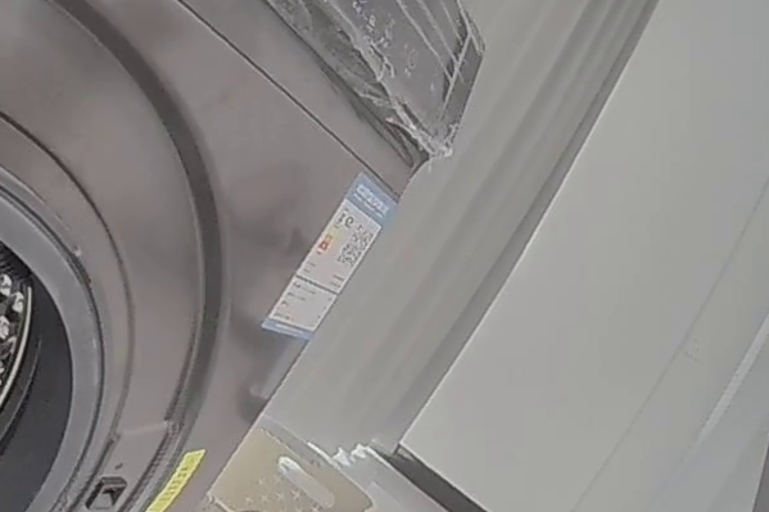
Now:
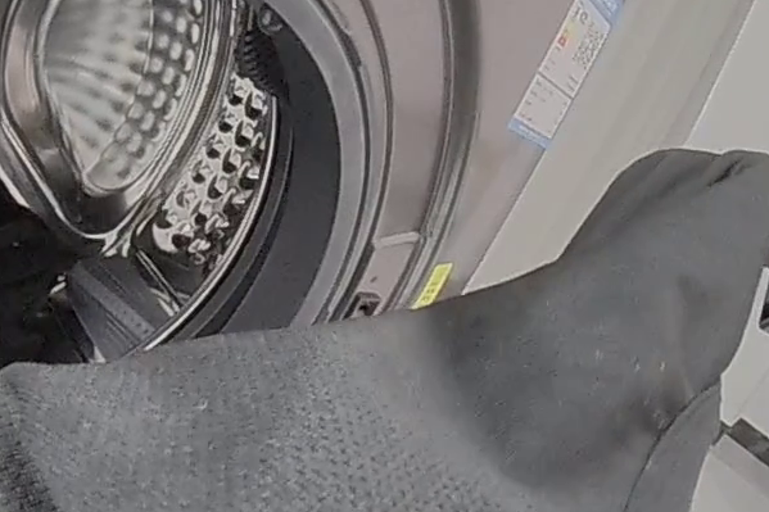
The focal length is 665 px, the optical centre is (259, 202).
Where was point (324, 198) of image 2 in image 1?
[63, 394]
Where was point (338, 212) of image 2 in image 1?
[72, 412]
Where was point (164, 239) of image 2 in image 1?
out of view
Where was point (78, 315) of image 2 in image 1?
out of view
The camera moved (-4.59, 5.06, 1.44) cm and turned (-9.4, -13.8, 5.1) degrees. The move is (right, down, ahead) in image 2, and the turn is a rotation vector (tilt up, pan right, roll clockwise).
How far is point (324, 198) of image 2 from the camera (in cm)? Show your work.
Same point in image 1: (63, 394)
Lens distortion: too large to triangulate
Depth by eye ≈ 34.3 cm
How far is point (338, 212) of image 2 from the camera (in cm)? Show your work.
Same point in image 1: (72, 412)
Lens distortion: too large to triangulate
Depth by eye ≈ 33.4 cm
